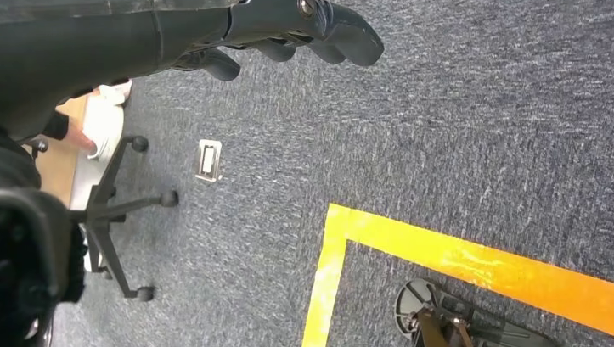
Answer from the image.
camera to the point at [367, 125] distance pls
70.2 cm
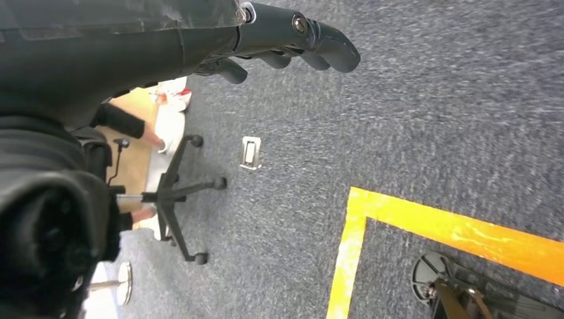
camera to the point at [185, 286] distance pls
124.9 cm
